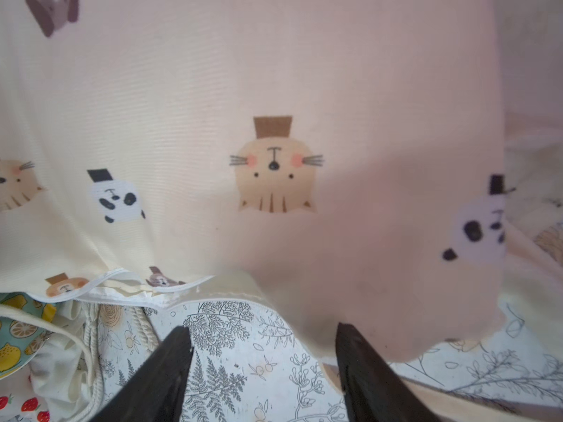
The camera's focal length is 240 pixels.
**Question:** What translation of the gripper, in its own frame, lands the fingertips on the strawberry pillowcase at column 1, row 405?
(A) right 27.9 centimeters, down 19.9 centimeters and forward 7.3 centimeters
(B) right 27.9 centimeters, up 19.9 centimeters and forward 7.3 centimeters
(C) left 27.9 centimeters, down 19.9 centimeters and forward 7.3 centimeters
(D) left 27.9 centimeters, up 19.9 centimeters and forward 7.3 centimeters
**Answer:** C

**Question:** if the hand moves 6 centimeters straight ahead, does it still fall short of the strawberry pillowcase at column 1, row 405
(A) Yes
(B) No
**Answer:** A

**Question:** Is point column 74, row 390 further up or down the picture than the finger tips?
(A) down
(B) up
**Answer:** A

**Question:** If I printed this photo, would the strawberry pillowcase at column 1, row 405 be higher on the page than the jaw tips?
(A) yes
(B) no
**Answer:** B

